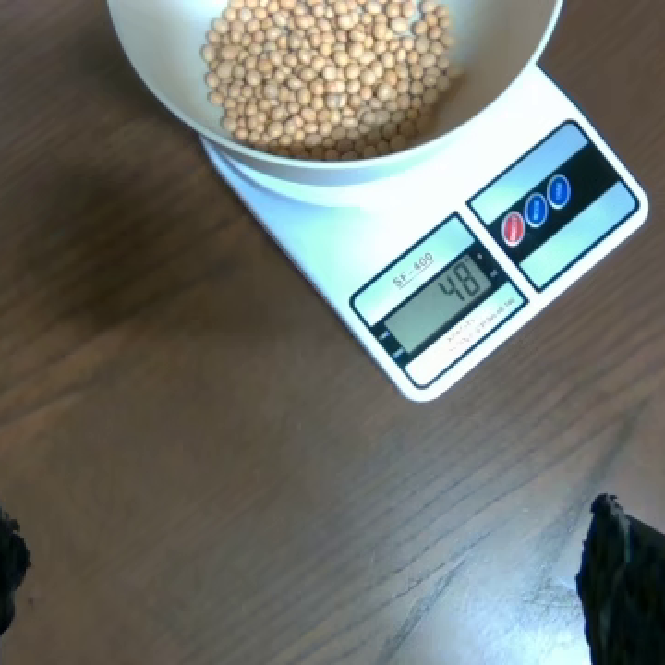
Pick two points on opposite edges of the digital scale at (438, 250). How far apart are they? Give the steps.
Actual size ≈ 15.4 cm
Edge pixels: (309, 278), (548, 78)
Size in pixels = √((548 - 309)² + (278 - 78)²) = 312 px
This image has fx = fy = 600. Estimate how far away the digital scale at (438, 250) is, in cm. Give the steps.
Distance from the camera = focal length · actual size / size in pixels = 600 · 15.4 / 312 = 29.6 cm
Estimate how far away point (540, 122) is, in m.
0.29
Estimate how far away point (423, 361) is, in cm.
28.5
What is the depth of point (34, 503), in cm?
29.6
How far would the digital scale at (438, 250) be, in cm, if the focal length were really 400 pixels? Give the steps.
Distance from the camera = focal length · actual size / size in pixels = 400 · 15.4 / 312 = 19.7 cm
